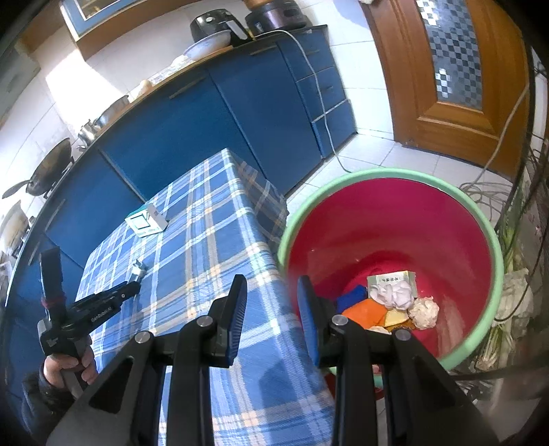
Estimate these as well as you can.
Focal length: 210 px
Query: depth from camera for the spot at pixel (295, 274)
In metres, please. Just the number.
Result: 0.246
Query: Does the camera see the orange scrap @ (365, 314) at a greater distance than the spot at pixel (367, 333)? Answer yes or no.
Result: yes
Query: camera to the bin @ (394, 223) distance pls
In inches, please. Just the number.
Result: 11.0
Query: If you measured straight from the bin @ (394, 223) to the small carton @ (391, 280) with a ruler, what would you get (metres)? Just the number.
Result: 0.136
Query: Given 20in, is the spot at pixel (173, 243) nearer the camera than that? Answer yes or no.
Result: yes
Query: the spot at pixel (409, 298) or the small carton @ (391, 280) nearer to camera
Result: spot at pixel (409, 298)
